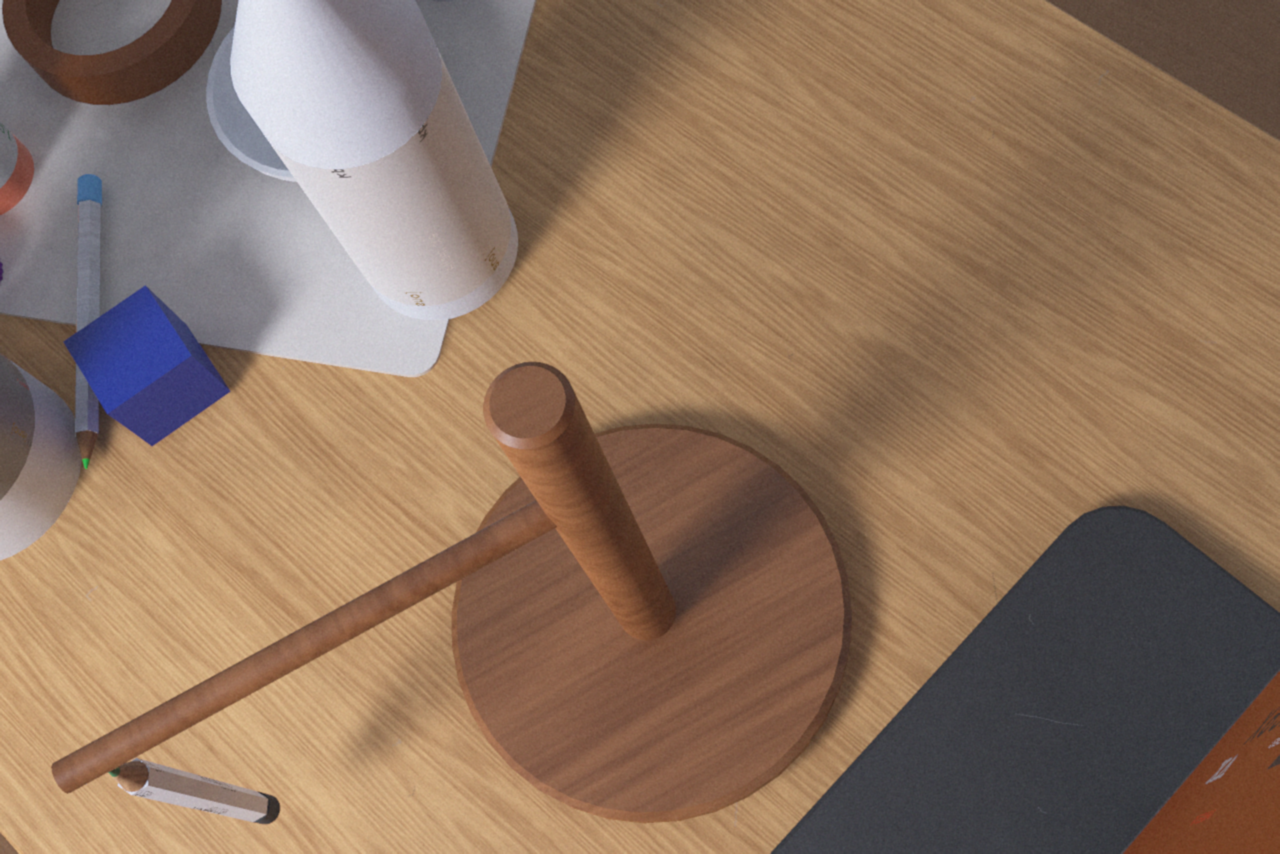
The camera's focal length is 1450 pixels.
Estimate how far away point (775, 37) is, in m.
0.663
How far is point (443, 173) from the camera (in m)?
0.543
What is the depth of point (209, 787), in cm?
48.0
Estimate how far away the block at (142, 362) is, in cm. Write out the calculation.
True size ≈ 5.7 cm
Edge pixels: (107, 311), (184, 423)
Size in pixels = √((184 - 107)² + (423 - 311)²) = 136 px
Distance = focal length · true size / size in pixels = 1450 · 5.7 / 136 = 60.8 cm
